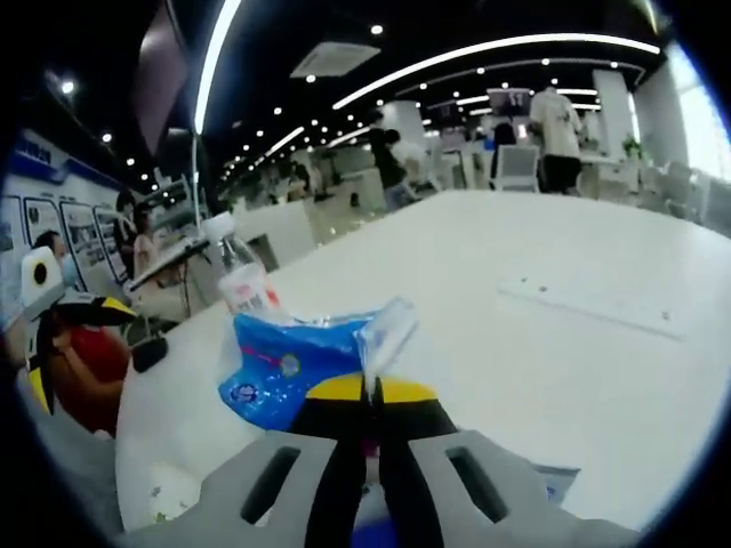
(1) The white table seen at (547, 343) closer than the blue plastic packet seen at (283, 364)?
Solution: no
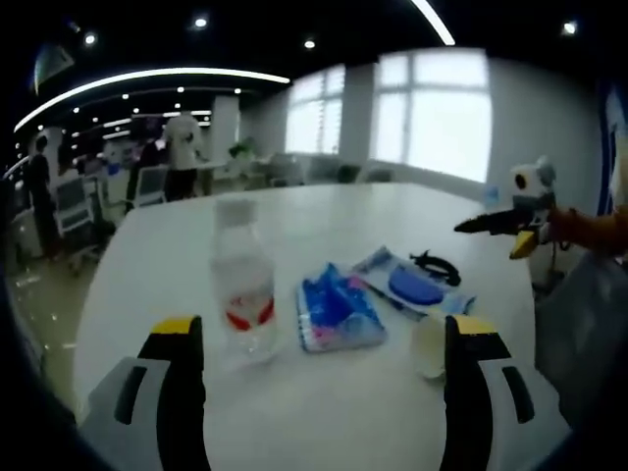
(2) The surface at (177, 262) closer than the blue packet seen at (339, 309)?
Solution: no
